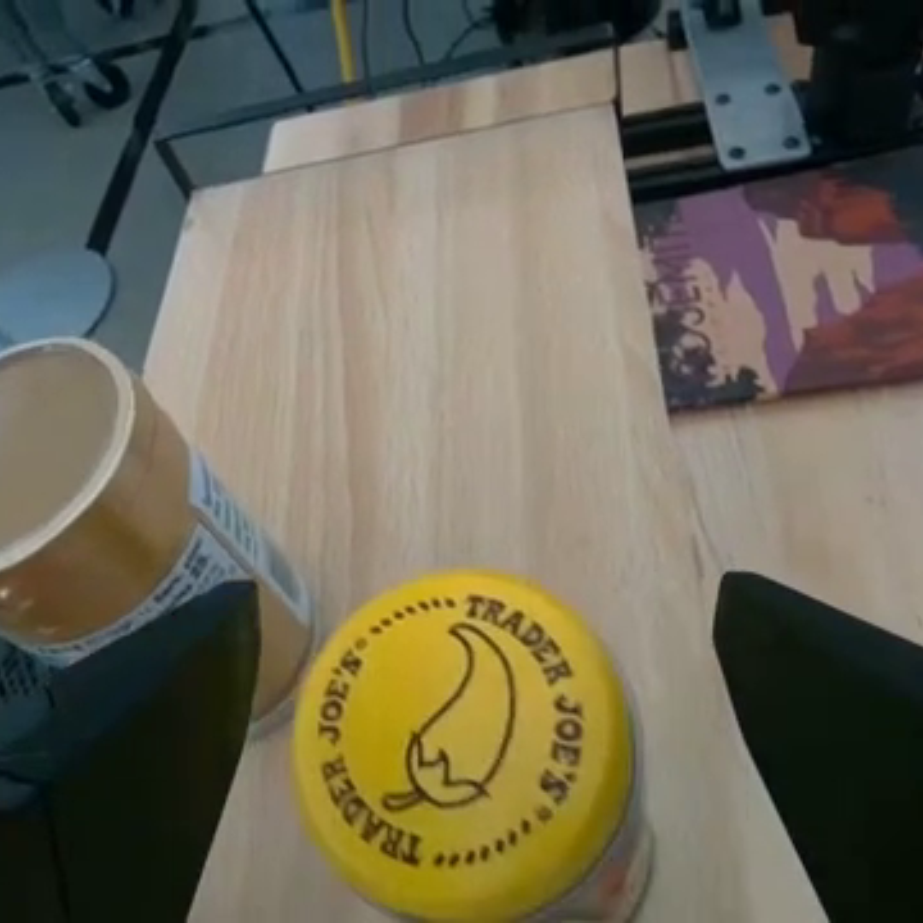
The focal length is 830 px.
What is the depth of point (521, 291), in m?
0.30
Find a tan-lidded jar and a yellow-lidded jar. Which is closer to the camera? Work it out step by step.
Tan-lidded jar: at (55, 521), depth ≈ 14.9 cm
Yellow-lidded jar: at (465, 752), depth ≈ 10.9 cm
Compare the depths: 10.9 < 14.9
Closer: yellow-lidded jar
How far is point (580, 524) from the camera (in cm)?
24.5
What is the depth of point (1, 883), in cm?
5.4
